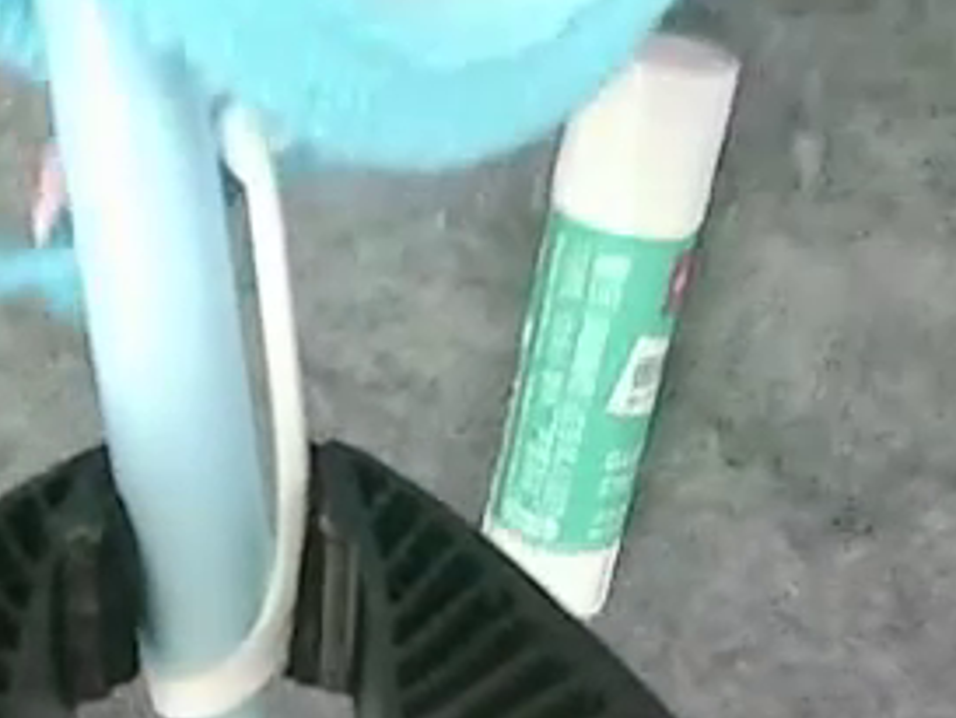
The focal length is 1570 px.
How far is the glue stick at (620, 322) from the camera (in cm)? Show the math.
Physical size ≈ 1.9 cm
Edges: (530, 300), (670, 335)
Apparent size = √((670 − 530)² + (335 − 300)²) = 144 px
Distance from the camera = focal length × physical size ÷ apparent size = 1570 × 1.9 ÷ 144 = 20.7 cm
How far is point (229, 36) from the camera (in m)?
0.11
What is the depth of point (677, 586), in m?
0.24
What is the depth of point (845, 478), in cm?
23.6
